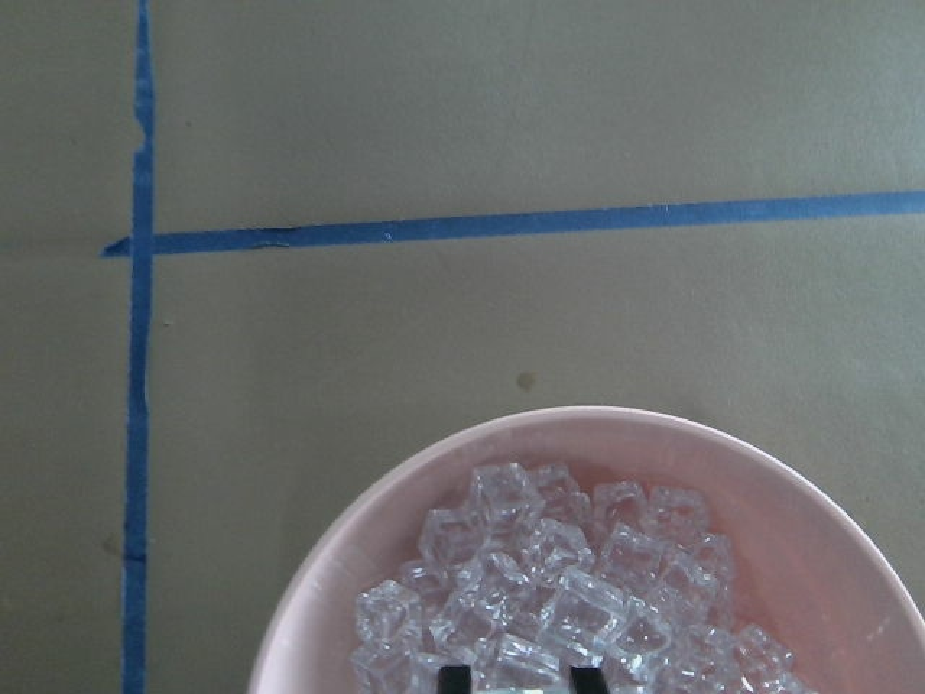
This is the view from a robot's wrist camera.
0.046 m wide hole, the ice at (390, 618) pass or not Yes
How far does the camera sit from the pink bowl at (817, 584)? About 21.7 cm
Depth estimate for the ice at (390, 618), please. About 24.7 cm
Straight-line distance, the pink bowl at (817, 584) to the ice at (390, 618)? About 14.7 cm
